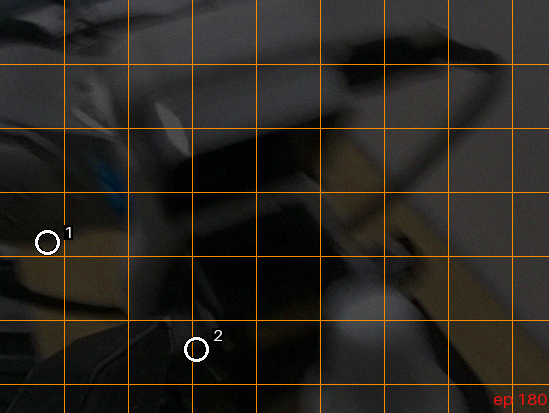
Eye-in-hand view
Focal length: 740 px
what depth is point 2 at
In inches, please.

7.2

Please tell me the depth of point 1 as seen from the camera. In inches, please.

11.1

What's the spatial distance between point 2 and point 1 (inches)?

4.7

